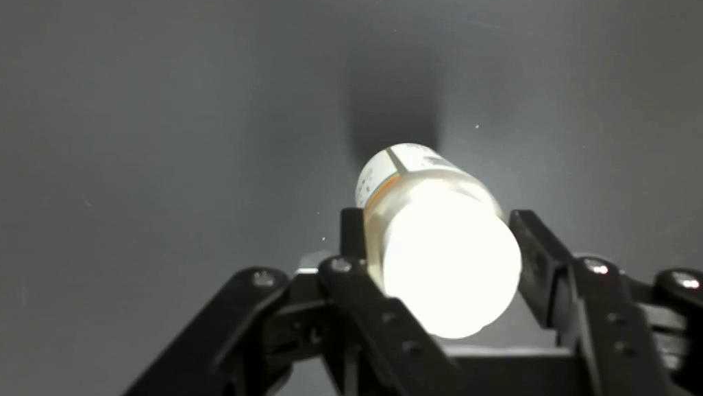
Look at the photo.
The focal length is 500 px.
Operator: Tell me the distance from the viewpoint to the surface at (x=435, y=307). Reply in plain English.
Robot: Roughly 14.7 cm.
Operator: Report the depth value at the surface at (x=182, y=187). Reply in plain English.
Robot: 29.9 cm, roughly.
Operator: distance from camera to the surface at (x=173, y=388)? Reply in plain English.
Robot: I'd estimate 8.5 cm.
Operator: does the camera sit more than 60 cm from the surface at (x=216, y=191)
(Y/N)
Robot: N
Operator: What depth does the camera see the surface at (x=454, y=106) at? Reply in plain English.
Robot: It's 27.8 cm away.
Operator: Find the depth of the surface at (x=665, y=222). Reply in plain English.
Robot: Roughly 29.0 cm.
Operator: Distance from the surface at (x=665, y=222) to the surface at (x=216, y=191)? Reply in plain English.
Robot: Around 26.2 cm.
